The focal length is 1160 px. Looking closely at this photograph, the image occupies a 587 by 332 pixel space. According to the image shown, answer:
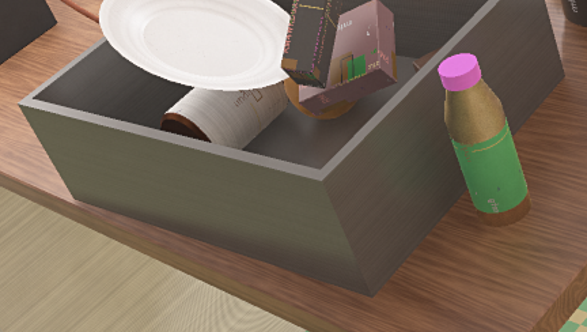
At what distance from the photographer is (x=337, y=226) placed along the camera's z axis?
2.862 ft

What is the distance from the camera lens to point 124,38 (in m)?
1.06

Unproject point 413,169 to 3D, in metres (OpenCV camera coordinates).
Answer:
(0.095, 0.003, 0.918)

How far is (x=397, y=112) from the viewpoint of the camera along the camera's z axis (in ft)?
2.92

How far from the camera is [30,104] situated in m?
1.11

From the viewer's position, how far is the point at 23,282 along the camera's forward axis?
1.78 metres

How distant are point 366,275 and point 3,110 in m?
0.66

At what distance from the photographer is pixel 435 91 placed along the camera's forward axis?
0.92m

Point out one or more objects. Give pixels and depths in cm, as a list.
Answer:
- plate [197,31]: 110.8 cm
- box [356,59]: 101.0 cm

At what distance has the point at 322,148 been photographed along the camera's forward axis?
3.590ft

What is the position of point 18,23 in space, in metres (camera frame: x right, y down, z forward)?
(-0.349, -0.182, 1.515)

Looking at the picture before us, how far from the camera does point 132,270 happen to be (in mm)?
1908
